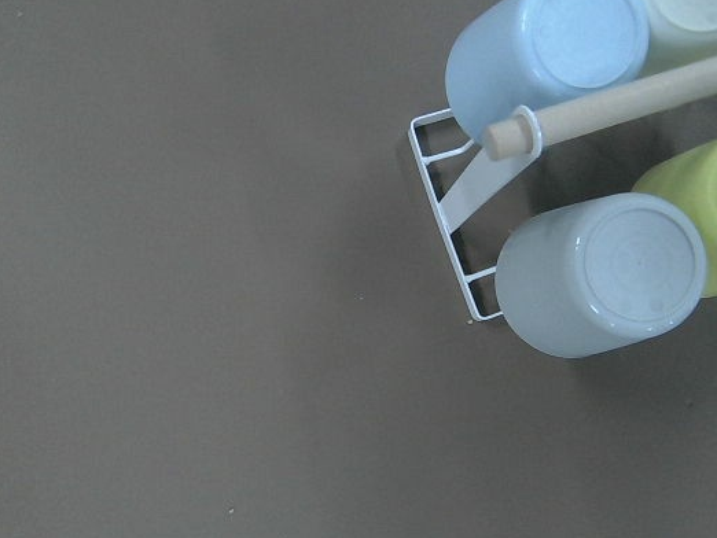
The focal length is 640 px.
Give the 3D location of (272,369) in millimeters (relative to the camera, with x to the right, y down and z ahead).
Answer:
(-52, 61, 385)

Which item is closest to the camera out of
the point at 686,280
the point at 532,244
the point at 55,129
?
the point at 686,280

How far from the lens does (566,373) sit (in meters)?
0.39

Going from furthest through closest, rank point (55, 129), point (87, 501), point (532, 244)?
point (55, 129) > point (87, 501) > point (532, 244)

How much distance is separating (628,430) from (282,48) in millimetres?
324

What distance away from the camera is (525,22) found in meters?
0.25

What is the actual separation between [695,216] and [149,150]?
1.001 ft

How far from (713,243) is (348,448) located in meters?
0.23

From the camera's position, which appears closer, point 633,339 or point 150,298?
point 633,339

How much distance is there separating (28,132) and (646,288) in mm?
358

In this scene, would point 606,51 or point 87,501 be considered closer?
point 606,51

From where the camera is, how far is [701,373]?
39.6 centimetres

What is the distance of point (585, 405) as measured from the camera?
0.39 m

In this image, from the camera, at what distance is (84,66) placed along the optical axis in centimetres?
40.4

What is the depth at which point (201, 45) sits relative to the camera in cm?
40.9

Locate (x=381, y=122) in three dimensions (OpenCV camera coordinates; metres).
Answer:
(0.015, -0.092, 0.408)

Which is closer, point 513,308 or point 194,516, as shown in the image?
point 513,308

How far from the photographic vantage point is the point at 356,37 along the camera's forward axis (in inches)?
16.32

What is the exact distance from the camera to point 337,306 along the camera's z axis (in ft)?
1.28

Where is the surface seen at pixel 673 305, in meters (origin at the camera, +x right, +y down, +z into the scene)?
(0.121, 0.014, 0.240)

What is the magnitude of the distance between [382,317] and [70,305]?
18.5 centimetres

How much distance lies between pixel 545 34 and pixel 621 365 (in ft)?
0.75

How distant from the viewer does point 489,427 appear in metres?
0.39
